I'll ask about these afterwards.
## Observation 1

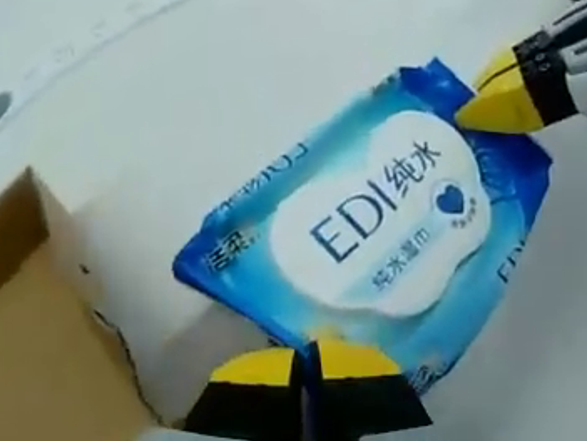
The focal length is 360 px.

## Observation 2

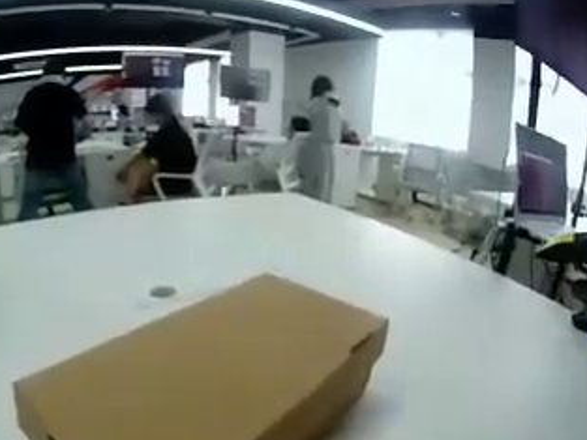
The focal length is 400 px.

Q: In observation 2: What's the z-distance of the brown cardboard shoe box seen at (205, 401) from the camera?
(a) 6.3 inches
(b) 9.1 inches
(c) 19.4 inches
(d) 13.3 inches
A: (b)
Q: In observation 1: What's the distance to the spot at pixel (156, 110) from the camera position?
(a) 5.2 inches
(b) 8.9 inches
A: (b)
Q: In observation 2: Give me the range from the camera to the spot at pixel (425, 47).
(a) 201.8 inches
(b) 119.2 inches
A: (a)
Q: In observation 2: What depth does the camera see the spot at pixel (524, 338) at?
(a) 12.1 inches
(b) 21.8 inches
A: (b)
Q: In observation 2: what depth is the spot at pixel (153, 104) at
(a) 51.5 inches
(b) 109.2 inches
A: (b)
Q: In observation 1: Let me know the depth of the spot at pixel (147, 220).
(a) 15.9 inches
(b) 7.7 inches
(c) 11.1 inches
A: (b)
